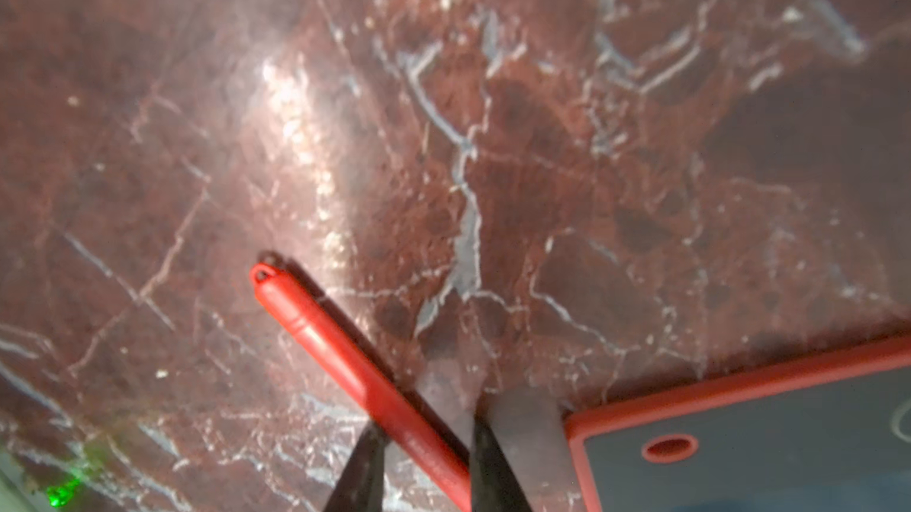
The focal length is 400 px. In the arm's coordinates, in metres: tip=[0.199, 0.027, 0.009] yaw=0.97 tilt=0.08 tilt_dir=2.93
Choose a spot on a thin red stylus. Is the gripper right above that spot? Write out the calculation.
Thin red stylus: pixel (292, 306)
Going straight down, the gripper lands at: (423, 439)
Error right in the image ≈ -0.027 m
Error up in the image ≈ 0.035 m
Image right, in the arm's axes = (cos(yaw), sin(yaw)) = (cos(0.97), sin(0.97)) = (0.565, 0.825)
Image up, in the arm's axes = (-sin(yaw), cos(yaw)) = (-0.825, 0.565)
Move = error right * image right + error up * image up = -0.027 * (0.565, 0.825) + 0.035 * (-0.825, 0.565) = (-0.044, -0.002) m
New position = tip + move = (0.199, 0.027) + (-0.044, -0.002) = (0.155, 0.025) m
Distance to move = sqrt((-0.044)^2 + (-0.002)^2) = 0.044 m
Lined up (within 0.02 m)? 0.044 >= 0.02, so no
